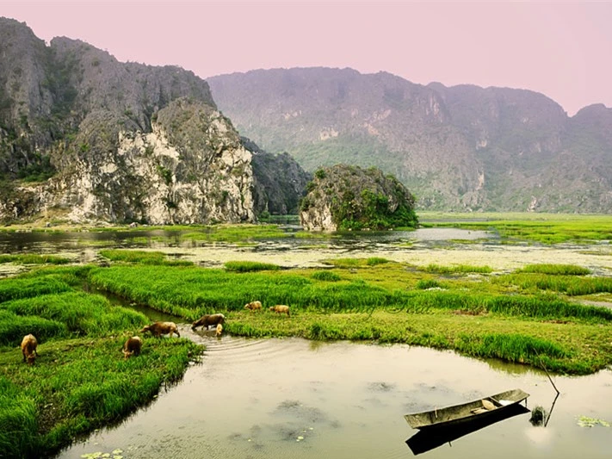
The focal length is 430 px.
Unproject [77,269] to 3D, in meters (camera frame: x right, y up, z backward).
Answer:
(-19.14, -3.34, -35.61)

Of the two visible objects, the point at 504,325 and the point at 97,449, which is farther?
the point at 504,325

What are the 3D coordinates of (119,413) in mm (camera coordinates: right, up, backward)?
(-4995, -4931, -11352)

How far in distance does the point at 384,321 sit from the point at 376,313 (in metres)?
2.23

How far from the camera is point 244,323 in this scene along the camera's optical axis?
2012cm

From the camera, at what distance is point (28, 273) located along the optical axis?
32781 mm

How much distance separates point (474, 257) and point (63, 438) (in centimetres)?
4525

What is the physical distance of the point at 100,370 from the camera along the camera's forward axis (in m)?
13.3

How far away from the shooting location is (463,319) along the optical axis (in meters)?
21.5

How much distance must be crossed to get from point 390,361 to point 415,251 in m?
39.7

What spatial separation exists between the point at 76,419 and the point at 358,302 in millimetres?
16525

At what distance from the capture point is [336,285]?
27294 millimetres

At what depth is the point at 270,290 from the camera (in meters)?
25.9

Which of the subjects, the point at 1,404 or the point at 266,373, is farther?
the point at 266,373

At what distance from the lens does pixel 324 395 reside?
13.0 m

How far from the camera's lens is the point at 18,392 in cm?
1136

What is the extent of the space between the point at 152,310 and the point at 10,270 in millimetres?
20220

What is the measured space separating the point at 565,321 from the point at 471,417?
13418 millimetres

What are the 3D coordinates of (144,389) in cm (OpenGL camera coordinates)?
(-475, -470, -1246)

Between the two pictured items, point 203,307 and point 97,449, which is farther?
point 203,307

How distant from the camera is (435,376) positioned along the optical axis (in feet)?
48.1

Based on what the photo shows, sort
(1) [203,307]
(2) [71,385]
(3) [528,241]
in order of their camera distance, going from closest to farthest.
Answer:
1. (2) [71,385]
2. (1) [203,307]
3. (3) [528,241]

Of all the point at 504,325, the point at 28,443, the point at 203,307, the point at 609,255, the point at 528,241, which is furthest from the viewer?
the point at 528,241
